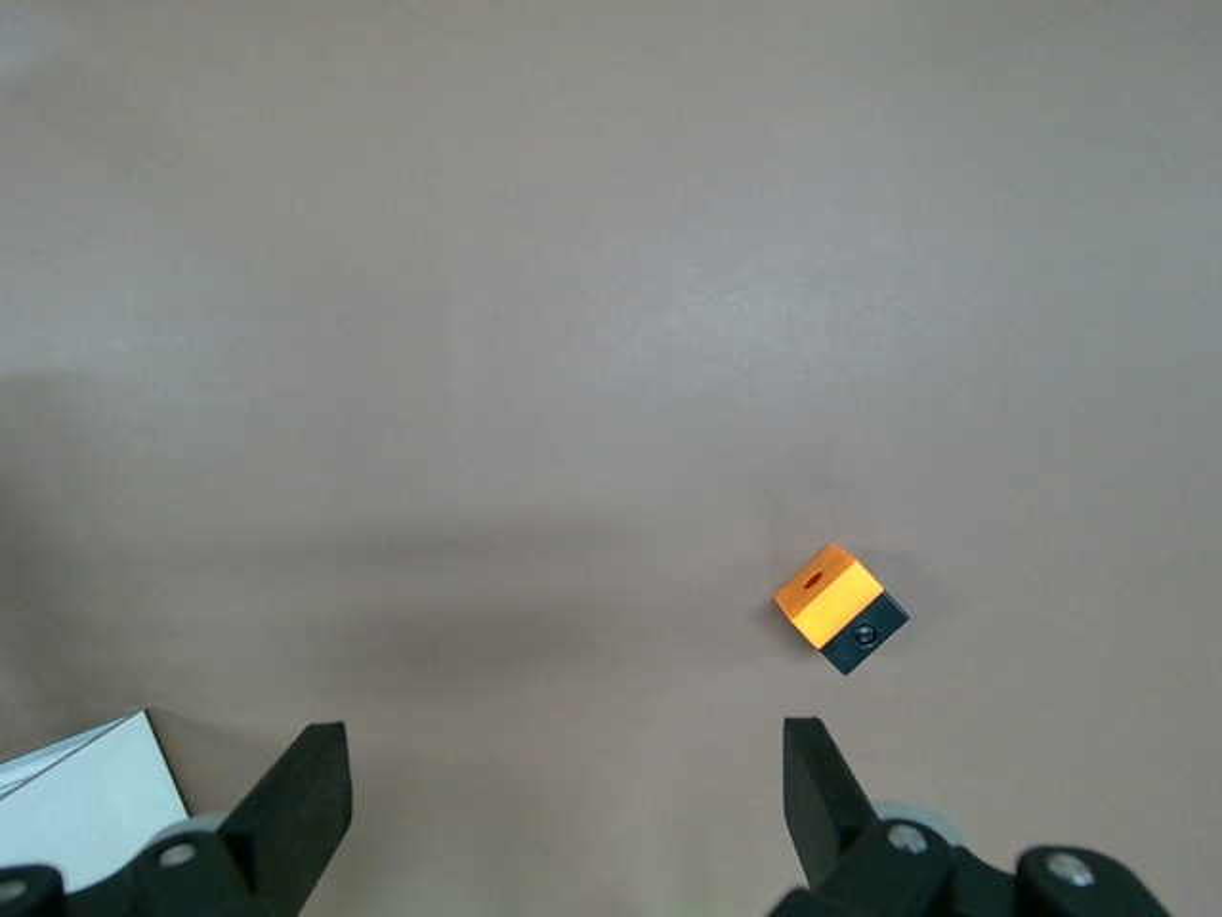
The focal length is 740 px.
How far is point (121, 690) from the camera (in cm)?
68.0
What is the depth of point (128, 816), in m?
0.62
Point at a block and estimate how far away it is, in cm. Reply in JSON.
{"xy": [842, 610], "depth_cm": 58.4}
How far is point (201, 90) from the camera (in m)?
0.63
